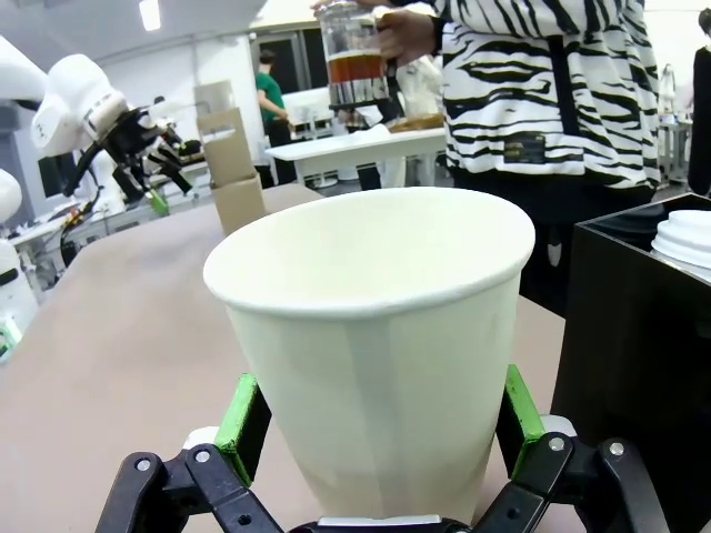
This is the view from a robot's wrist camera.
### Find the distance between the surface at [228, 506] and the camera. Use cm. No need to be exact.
8 centimetres

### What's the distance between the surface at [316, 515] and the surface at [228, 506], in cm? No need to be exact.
14 centimetres

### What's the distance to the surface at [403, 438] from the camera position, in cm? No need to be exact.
8 centimetres

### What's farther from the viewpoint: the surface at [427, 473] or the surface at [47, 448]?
The surface at [47, 448]

